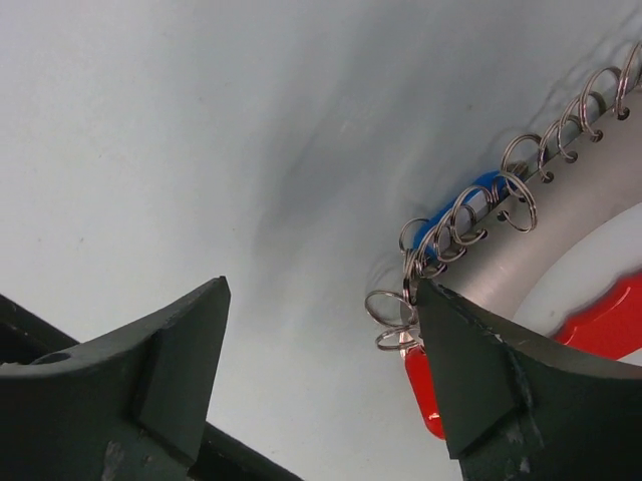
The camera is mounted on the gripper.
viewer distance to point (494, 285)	163 millimetres.
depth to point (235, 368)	197 millimetres.
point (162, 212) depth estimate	173 millimetres.
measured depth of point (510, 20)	132 millimetres.
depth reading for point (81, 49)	155 millimetres.
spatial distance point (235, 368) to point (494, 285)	129 millimetres.
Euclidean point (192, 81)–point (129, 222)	70 millimetres.
